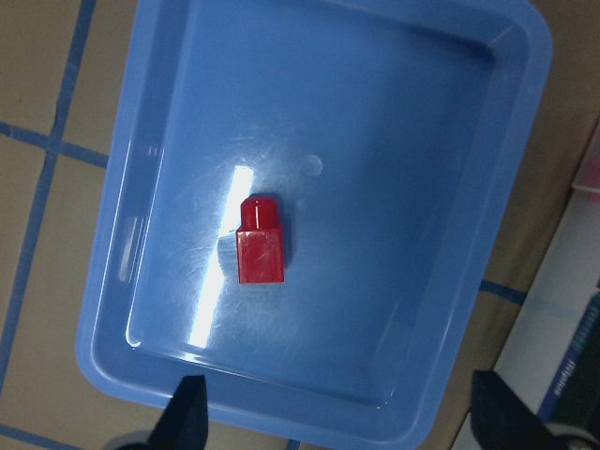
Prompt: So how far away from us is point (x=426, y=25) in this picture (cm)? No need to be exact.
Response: 30

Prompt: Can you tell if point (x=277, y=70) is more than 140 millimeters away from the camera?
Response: yes

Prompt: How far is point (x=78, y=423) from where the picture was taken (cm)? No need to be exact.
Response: 36

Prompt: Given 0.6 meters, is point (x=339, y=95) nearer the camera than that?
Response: yes

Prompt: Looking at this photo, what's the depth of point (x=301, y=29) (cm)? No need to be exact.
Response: 31

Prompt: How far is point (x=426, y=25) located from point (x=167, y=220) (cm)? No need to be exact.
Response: 23

